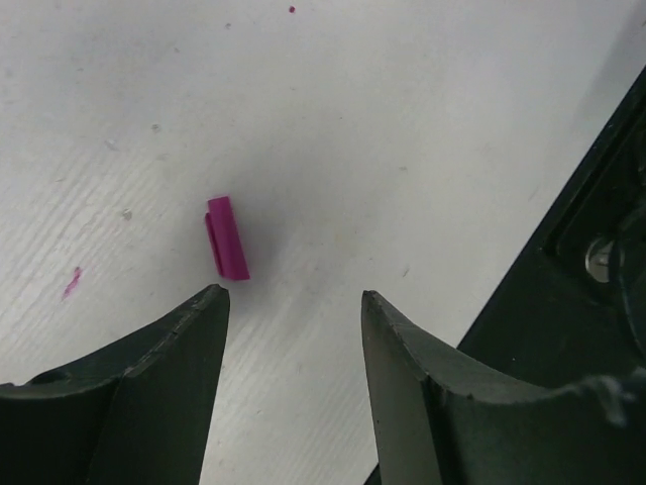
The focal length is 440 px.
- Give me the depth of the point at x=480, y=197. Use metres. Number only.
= 0.259
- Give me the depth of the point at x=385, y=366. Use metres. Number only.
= 0.096
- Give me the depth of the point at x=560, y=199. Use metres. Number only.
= 0.277
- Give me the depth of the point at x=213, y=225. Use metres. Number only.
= 0.209
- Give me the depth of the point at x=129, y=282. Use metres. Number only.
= 0.206
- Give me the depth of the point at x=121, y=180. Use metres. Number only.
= 0.201
